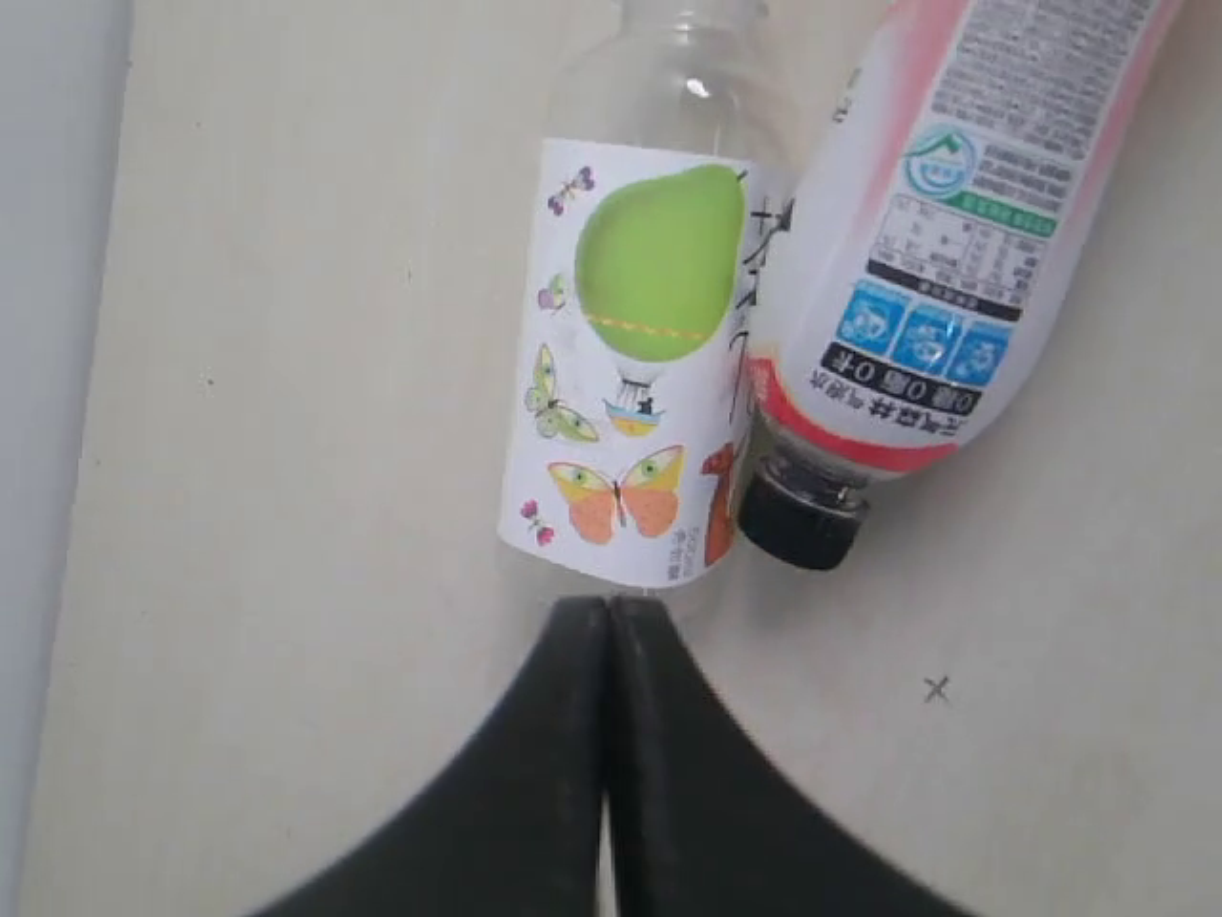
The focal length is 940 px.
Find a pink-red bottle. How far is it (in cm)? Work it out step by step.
Position in the image: (936, 251)
Edge pixels: (793, 207), (1058, 311)
Apparent size = sqrt((1058 - 793)^2 + (311 - 207)^2) = 285 px
Physical size: about 6.1 cm
Depth = focal length * physical size / apparent size = 940 * 6.1 / 285 = 20.1 cm
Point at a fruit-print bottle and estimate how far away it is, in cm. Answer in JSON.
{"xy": [640, 383], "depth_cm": 23.2}
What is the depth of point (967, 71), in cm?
18.6
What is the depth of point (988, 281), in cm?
19.2
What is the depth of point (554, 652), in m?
0.10
